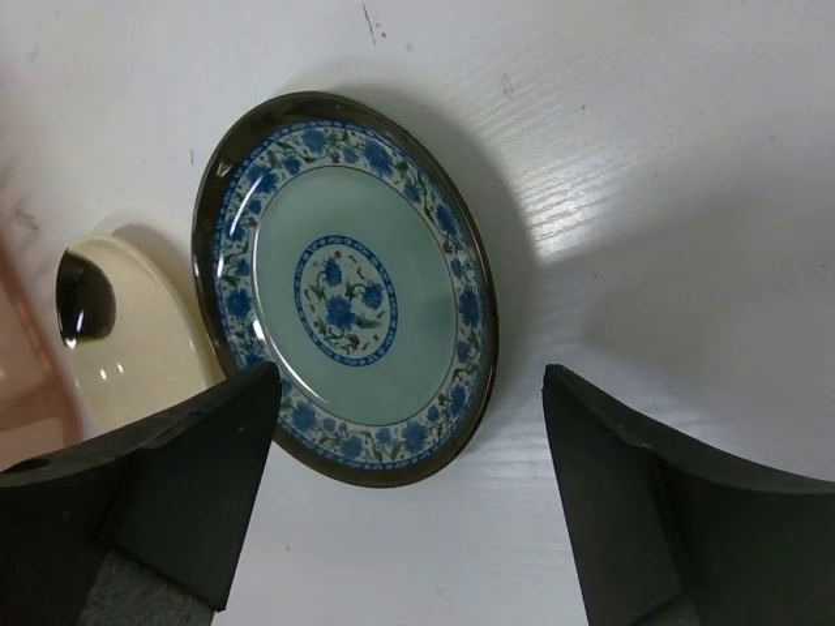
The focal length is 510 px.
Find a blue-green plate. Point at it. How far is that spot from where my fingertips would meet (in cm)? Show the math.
Where the fingertips would meet: pixel (408, 375), depth: about 14.9 cm
Blue-green plate: pixel (343, 273), depth: about 19.9 cm
Ahead = object depth - fingertip depth = 19.9 - 14.9 = 5.0 cm
Right of the fingertips: about -2.7 cm
Down from the fingertips: about -3.3 cm
Total distance = sqrt(ahead^2 + right^2 + down^2) = sqrt(5.0^2 + (-2.7)^2 + (-3.3)^2) = 6.6 cm
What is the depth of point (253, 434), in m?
0.13
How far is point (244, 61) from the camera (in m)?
0.20
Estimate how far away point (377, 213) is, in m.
0.18
